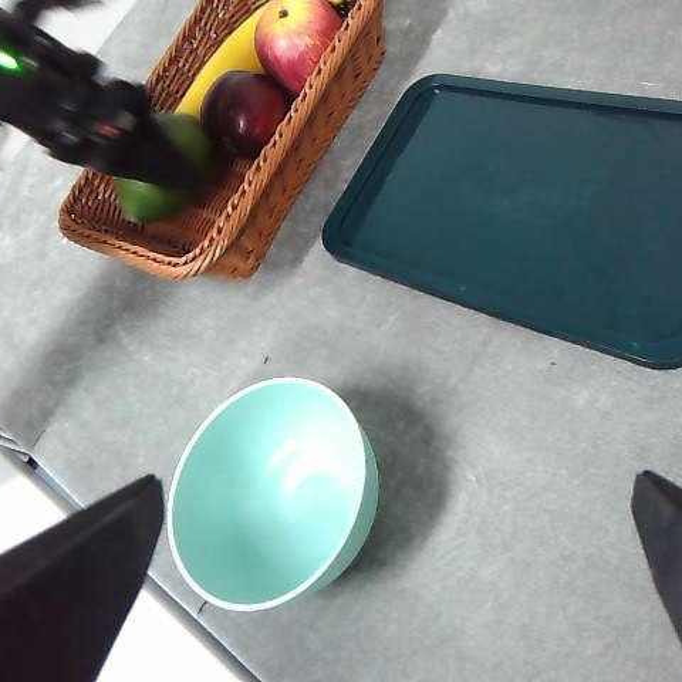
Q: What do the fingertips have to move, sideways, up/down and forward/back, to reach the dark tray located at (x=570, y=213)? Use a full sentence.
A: The hand-frame displacement from the fingertips to the dark tray is 10.4 cm to the right, 0.3 cm up and 28.4 cm forward.
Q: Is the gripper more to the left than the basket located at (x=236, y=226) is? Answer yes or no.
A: No
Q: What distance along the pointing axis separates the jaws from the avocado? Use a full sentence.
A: Along the gripper's pointing direction, the avocado lies ahead of the fingertips by 38.8 cm.
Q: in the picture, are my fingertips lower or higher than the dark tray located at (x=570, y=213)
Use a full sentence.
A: The fingertips are lower in the picture.
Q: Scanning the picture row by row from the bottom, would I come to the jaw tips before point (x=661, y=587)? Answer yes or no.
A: No.
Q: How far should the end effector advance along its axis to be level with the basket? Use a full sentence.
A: Projected onto the approach axis, the distance from the fingertips to the basket comes to 32.0 cm.
